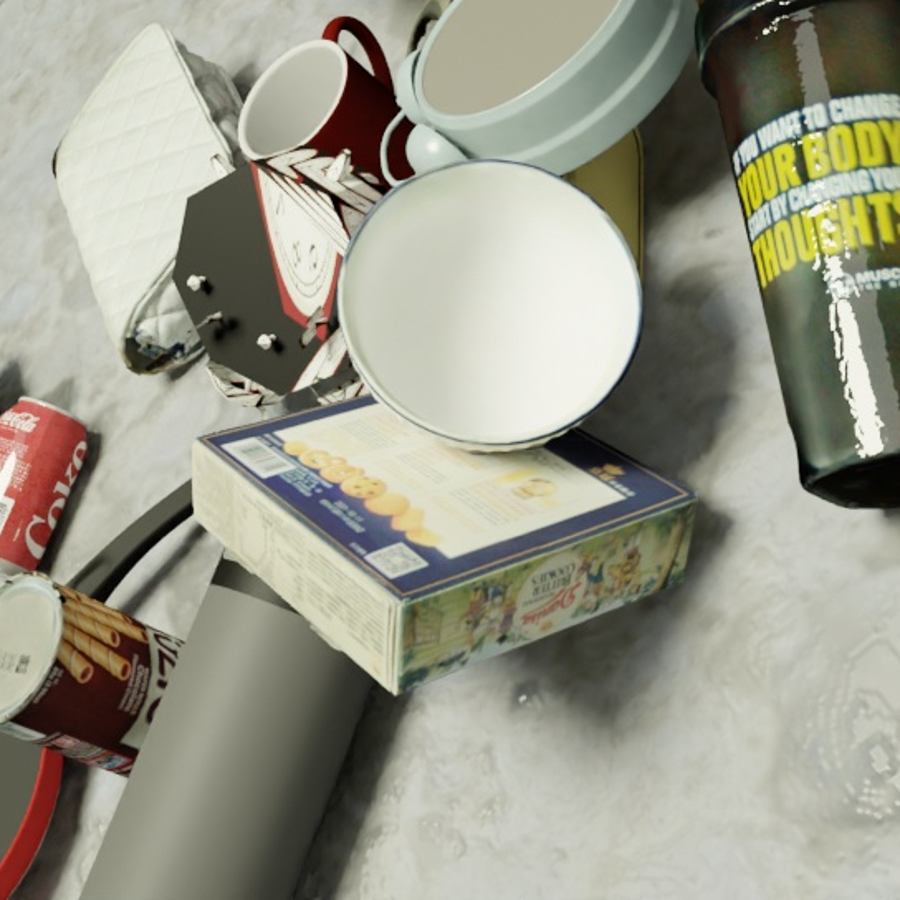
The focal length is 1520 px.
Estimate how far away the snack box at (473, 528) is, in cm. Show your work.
Endpoints: (191, 496), (683, 576)
True size ≈ 19.7 cm
Apparent size = √((683 − 191)² + (576 − 496)²) = 498 px
Distance = focal length × true size / apparent size = 1520 × 19.7 / 498 = 60.1 cm
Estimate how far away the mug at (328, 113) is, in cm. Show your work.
Endpoints: (358, 19), (358, 175)
True size ≈ 8.2 cm
Apparent size = 175 − 19 = 156 px
Distance = focal length × true size / apparent size = 1520 × 8.2 / 156 = 79.9 cm
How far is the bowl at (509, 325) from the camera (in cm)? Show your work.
Endpoints: (339, 301), (643, 301)
True size ≈ 12.3 cm
Apparent size = 643 − 339 = 304 px
Distance = focal length × true size / apparent size = 1520 × 12.3 / 304 = 61.5 cm
